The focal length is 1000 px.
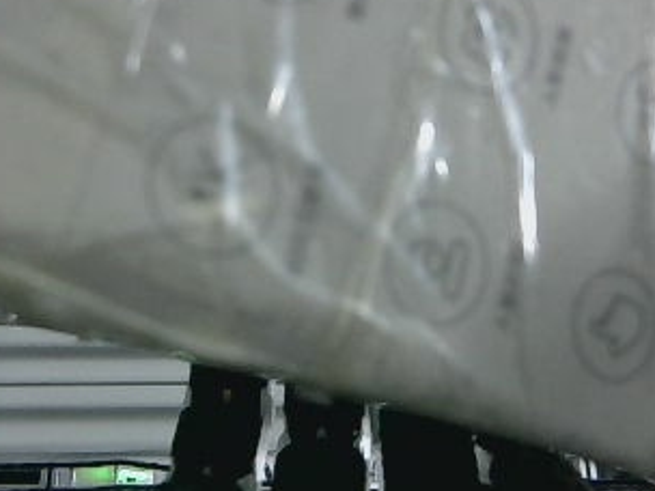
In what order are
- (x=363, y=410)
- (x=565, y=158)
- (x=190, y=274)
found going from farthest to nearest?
(x=363, y=410), (x=565, y=158), (x=190, y=274)

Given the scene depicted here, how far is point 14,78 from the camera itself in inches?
4.65

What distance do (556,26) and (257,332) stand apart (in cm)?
6.4

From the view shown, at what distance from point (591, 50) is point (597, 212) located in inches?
0.95

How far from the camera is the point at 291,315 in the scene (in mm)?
128

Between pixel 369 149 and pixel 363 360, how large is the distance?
28 mm

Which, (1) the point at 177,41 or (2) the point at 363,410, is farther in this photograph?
(2) the point at 363,410

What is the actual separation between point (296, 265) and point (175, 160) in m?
0.020

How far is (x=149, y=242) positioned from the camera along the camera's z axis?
0.121m

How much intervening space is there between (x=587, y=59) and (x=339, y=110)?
0.133 feet

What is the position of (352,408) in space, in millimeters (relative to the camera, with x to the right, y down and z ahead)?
(4, 28, 175)

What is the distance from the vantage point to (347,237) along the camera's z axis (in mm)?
131

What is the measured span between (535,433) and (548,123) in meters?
0.045

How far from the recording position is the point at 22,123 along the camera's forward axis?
118 mm

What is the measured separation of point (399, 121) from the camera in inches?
5.35

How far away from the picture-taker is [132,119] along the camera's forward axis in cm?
12.2

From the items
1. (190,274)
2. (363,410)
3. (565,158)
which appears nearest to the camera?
(190,274)

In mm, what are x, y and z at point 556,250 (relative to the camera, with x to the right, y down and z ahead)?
(33, 1, 144)

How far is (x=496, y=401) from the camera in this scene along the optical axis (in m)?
0.140

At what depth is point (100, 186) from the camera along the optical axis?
0.395ft

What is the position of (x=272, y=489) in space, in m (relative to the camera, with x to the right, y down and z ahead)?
(-0.009, 0.039, 0.162)

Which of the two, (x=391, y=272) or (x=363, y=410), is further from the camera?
(x=363, y=410)

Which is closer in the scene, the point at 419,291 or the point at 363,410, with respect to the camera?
the point at 419,291
